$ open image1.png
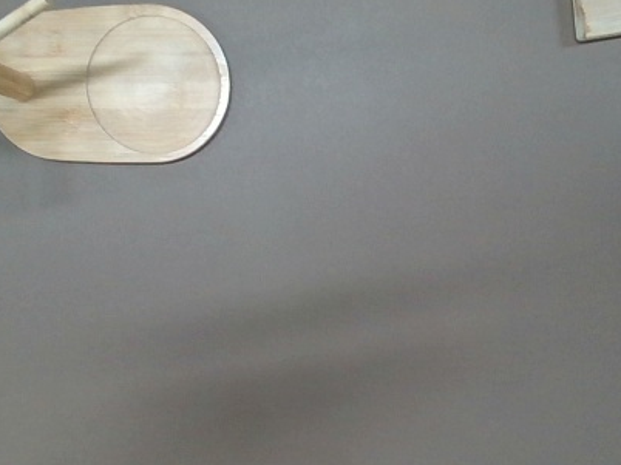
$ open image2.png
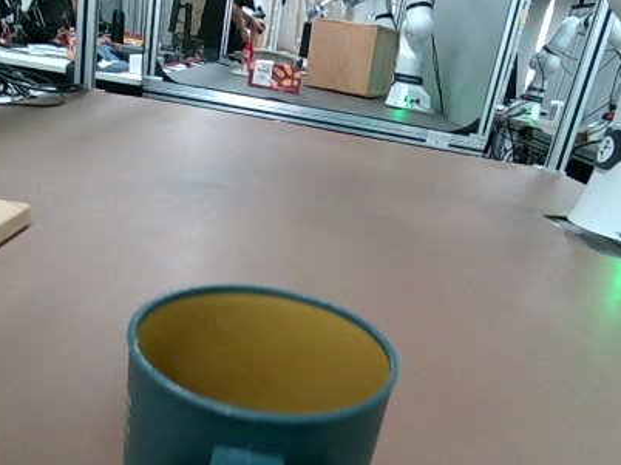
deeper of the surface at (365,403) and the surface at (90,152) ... The surface at (90,152)
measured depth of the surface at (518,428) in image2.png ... 33 cm
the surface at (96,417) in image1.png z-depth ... 56 cm
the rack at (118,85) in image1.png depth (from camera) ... 53 cm
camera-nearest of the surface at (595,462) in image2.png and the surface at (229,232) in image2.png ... The surface at (595,462) in image2.png
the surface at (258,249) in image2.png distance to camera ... 55 cm
